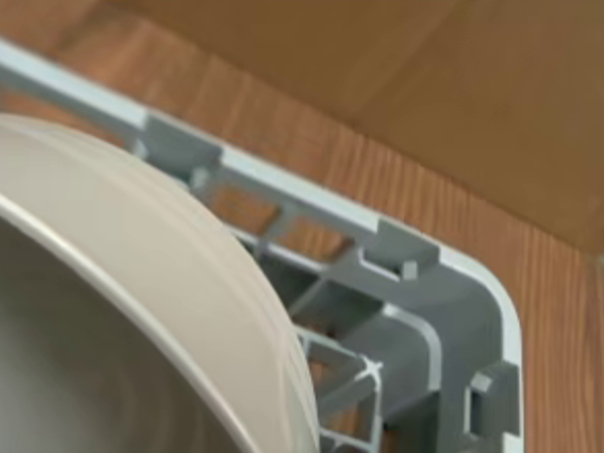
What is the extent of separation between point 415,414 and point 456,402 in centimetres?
3.0

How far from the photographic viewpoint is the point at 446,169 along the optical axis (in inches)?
17.60

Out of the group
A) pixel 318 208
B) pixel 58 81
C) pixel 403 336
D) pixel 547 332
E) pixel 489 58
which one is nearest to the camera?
pixel 58 81

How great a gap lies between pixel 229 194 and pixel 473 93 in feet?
0.64

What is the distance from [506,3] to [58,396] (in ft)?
0.99

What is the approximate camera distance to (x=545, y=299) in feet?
1.43

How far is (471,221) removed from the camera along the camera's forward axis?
1.457 feet

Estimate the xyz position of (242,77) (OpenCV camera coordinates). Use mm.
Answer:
(-36, -92, 415)

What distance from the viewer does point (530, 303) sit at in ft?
1.40

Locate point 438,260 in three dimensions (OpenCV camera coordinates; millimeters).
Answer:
(55, 14, 266)

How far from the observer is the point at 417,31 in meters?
0.37

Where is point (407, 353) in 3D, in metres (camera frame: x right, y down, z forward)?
(0.048, 0.057, 0.301)

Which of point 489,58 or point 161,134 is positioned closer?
point 161,134

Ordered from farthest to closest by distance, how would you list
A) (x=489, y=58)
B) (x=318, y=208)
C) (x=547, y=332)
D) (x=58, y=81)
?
(x=547, y=332), (x=489, y=58), (x=318, y=208), (x=58, y=81)

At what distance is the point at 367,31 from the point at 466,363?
197 mm

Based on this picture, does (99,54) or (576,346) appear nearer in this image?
(99,54)

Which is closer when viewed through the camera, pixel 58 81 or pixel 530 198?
pixel 58 81

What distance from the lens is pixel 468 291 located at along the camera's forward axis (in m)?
0.27

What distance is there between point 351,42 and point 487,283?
178 mm

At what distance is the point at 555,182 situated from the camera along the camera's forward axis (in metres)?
0.43

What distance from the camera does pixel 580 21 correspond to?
343 millimetres

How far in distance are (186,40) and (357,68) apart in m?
0.10

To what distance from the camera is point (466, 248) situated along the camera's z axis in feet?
1.41
